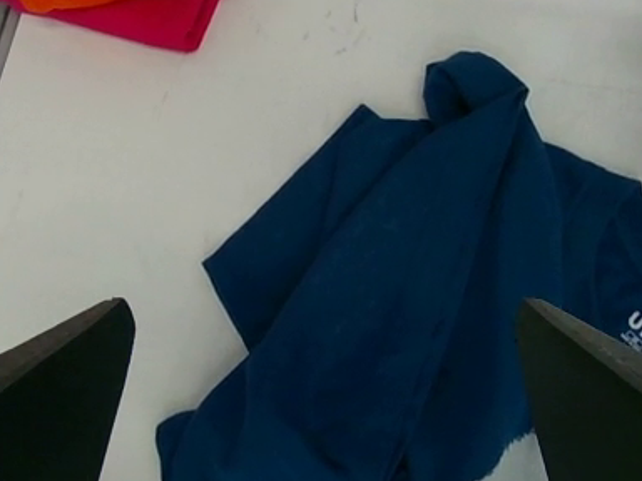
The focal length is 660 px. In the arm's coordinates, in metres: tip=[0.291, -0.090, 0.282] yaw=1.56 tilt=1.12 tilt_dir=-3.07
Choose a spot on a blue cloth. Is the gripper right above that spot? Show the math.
Blue cloth: at (363, 450)
Spot straight below the gripper: (396, 360)
Error right in the image: about -0.018 m
Error up in the image: about -0.049 m
Image right, in the arm's axes = (cos(yaw), sin(yaw)) = (cos(1.56), sin(1.56)) = (0.011, 1.000)
Image up, in the arm's axes = (-sin(yaw), cos(yaw)) = (-1.000, 0.011)
Move = error right * image right + error up * image up = -0.018 * (0.011, 1.000) + (-0.049) * (-1.000, 0.011) = (0.049, -0.019) m
Target = tip + move = (0.291, -0.090) + (0.049, -0.019) = (0.340, -0.109) m
Length of the move = sqrt(0.049^2 + (-0.019)^2) = 0.053 m
Lined up (within 0.02 m)? 0.053 >= 0.02, so no
